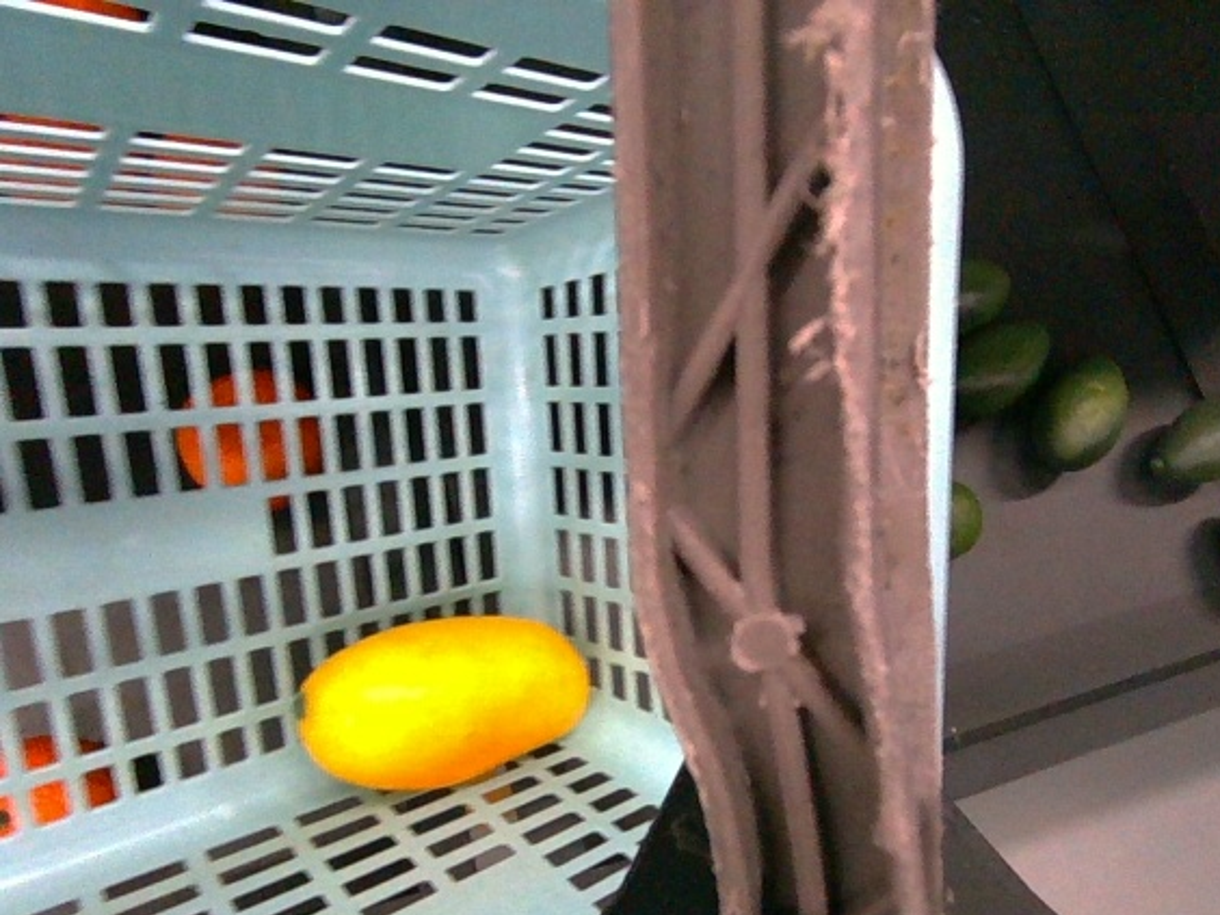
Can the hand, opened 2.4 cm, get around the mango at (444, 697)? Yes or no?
No.
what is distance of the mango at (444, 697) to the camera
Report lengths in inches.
~11.6 in.
